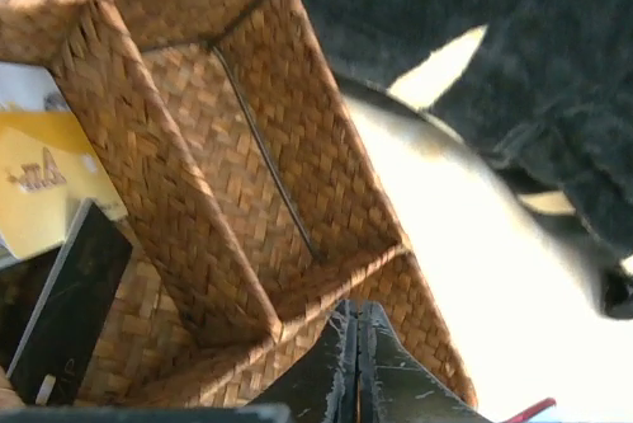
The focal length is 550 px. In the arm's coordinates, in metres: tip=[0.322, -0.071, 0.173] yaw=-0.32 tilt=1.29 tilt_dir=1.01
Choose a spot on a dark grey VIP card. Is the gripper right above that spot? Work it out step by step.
Dark grey VIP card: pixel (52, 355)
Spot straight below the gripper: (149, 365)
Gap right in the image ≈ -0.048 m
Gap up in the image ≈ -0.002 m
Image right, in the arm's axes = (cos(yaw), sin(yaw)) = (cos(-0.32), sin(-0.32)) = (0.949, -0.315)
Image up, in the arm's axes = (-sin(yaw), cos(yaw)) = (0.315, 0.949)
Move = gap right × image right + gap up × image up = -0.048 × (0.949, -0.315) + (-0.002) × (0.315, 0.949) = (-0.046, 0.013) m
Goal = tip + move = (0.322, -0.071) + (-0.046, 0.013) = (0.276, -0.058) m
Distance to move = √((-0.046)² + 0.013²) = 0.048 m
Lined up (within 0.02 m)? 0.048 ≥ 0.02, so no
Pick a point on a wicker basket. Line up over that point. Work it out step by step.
Wicker basket: pixel (180, 53)
Spot straight below the gripper: (149, 365)
Gap right in the image ≈ -0.010 m, ignoring height (the point only appears right of the landing spot because of the viewpoint)
Gap up in the image ≈ 0.165 m
Image right, in the arm's axes = (cos(yaw), sin(yaw)) = (cos(-0.32), sin(-0.32)) = (0.949, -0.315)
Image up, in the arm's axes = (-sin(yaw), cos(yaw)) = (0.315, 0.949)
Move = gap right × image right + gap up × image up = -0.010 × (0.949, -0.315) + 0.165 × (0.315, 0.949) = (0.042, 0.160) m
Goal = tip + move = (0.322, -0.071) + (0.042, 0.160) = (0.364, 0.089) m
Distance to move = √(0.042² + 0.160²) = 0.165 m
Lined up to begin with (within 0.02 m)? 0.165 ≥ 0.02, so no
